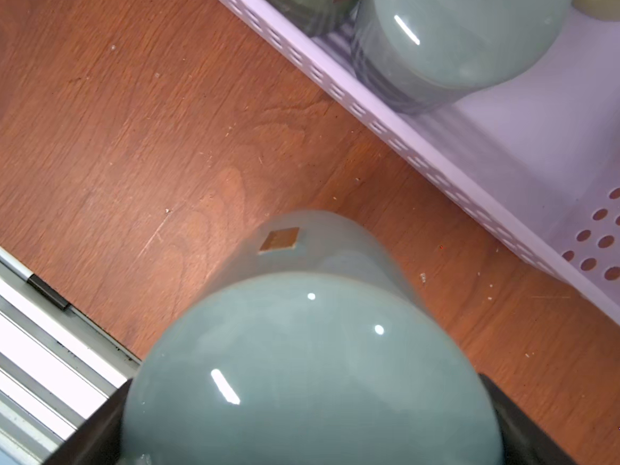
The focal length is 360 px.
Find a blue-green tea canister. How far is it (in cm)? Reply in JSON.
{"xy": [307, 403], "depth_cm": 6.7}
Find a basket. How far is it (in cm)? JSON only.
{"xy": [570, 155], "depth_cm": 22.9}
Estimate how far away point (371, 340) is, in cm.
6.9
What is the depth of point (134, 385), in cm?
7.8
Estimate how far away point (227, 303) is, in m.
0.073
